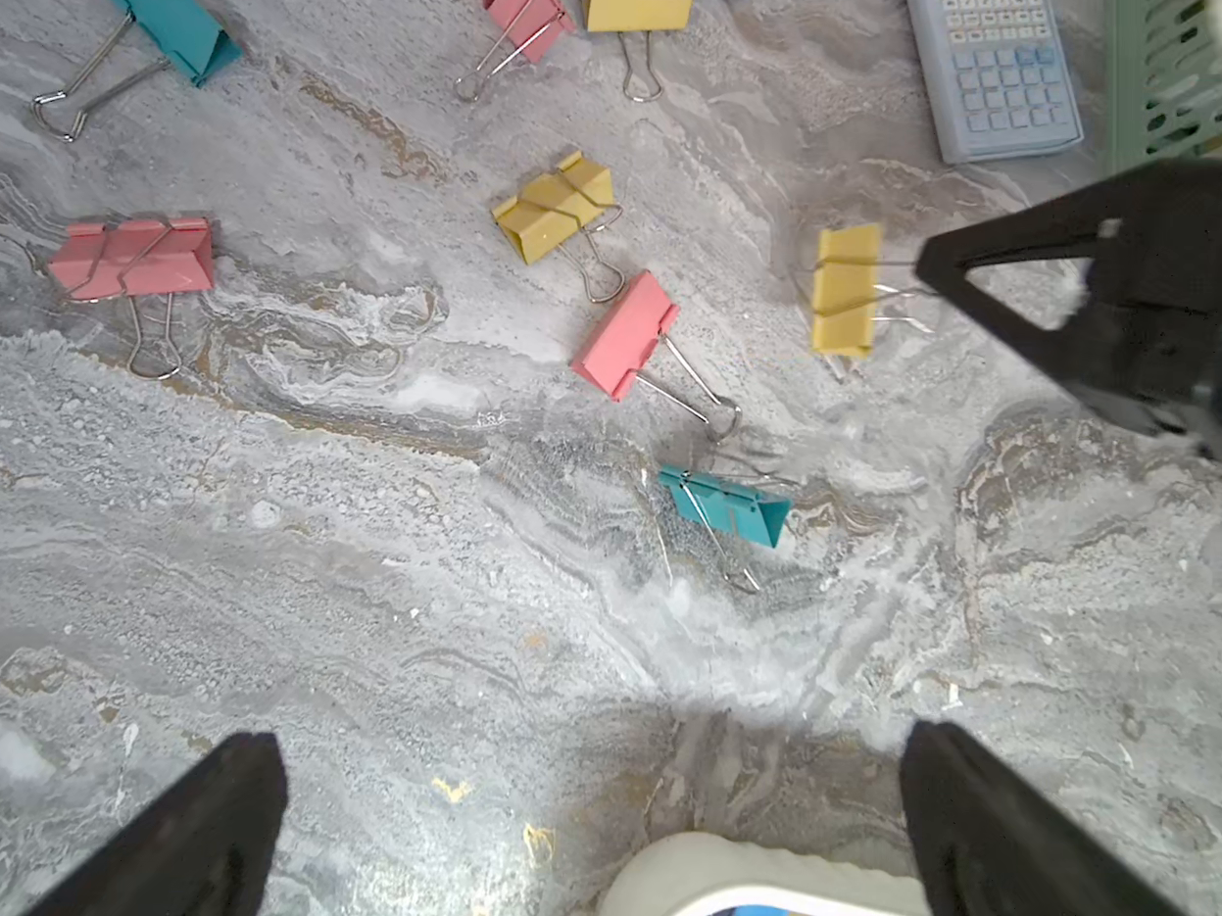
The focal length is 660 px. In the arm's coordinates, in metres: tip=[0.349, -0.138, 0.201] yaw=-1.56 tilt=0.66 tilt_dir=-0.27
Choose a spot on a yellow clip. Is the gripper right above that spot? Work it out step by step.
Yellow clip: at (847, 296)
Where the gripper would land: (500, 580)
Offset right in the image ≈ 0.152 m
Offset up in the image ≈ 0.115 m
Image right, in the arm's axes = (cos(yaw), sin(yaw)) = (cos(-1.56), sin(-1.56)) = (0.011, -1.000)
Image up, in the arm's axes = (-sin(yaw), cos(yaw)) = (1.000, 0.011)
Move = offset right * image right + offset up * image up = 0.152 * (0.011, -1.000) + 0.115 * (1.000, 0.011) = (0.117, -0.151) m
Target = tip + move = (0.349, -0.138) + (0.117, -0.151) = (0.466, -0.289) m
Length of the move = sqrt(0.117^2 + (-0.151)^2) = 0.191 m
Lined up (within 0.02 m)? 0.191 >= 0.02, so no
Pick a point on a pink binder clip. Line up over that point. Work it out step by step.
Pink binder clip: at (624, 341)
Where the gripper would land: (500, 580)
Offset right in the image ≈ 0.051 m
Offset up in the image ≈ 0.095 m
Image right, in the arm's axes = (cos(yaw), sin(yaw)) = (cos(-1.56), sin(-1.56)) = (0.011, -1.000)
Image up, in the arm's axes = (-sin(yaw), cos(yaw)) = (1.000, 0.011)
Move = offset right * image right + offset up * image up = 0.051 * (0.011, -1.000) + 0.095 * (1.000, 0.011) = (0.096, -0.050) m
Target = tip + move = (0.349, -0.138) + (0.096, -0.050) = (0.445, -0.188) m
Length of the move = sqrt(0.096^2 + (-0.050)^2) = 0.108 m
Lined up to begin with (within 0.02 m)? 0.108 >= 0.02, so no
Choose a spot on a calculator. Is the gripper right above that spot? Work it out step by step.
Calculator: at (997, 79)
Where the gripper would land: (500, 580)
Offset right in the image ≈ 0.247 m
Offset up in the image ≈ 0.229 m
Image right, in the arm's axes = (cos(yaw), sin(yaw)) = (cos(-1.56), sin(-1.56)) = (0.011, -1.000)
Image up, in the arm's axes = (-sin(yaw), cos(yaw)) = (1.000, 0.011)
Move = offset right * image right + offset up * image up = 0.247 * (0.011, -1.000) + 0.229 * (1.000, 0.011) = (0.232, -0.244) m
Target = tip + move = (0.349, -0.138) + (0.232, -0.244) = (0.581, -0.382) m
Length of the move = sqrt(0.232^2 + (-0.244)^2) = 0.337 m
Lined up (within 0.02 m)? 0.337 >= 0.02, so no
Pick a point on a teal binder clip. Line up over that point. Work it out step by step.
Teal binder clip: at (187, 34)
Where the gripper would land: (500, 580)
Offset right in the image ≈ -0.132 m
Offset up in the image ≈ 0.208 m
Image right, in the arm's axes = (cos(yaw), sin(yaw)) = (cos(-1.56), sin(-1.56)) = (0.011, -1.000)
Image up, in the arm's axes = (-sin(yaw), cos(yaw)) = (1.000, 0.011)
Move = offset right * image right + offset up * image up = -0.132 * (0.011, -1.000) + 0.208 * (1.000, 0.011) = (0.207, 0.134) m
Target = tip + move = (0.349, -0.138) + (0.207, 0.134) = (0.556, -0.004) m
Length of the move = sqrt(0.207^2 + 0.134^2) = 0.247 m
Lined up to begin with (within 0.02 m)? 0.247 >= 0.02, so no
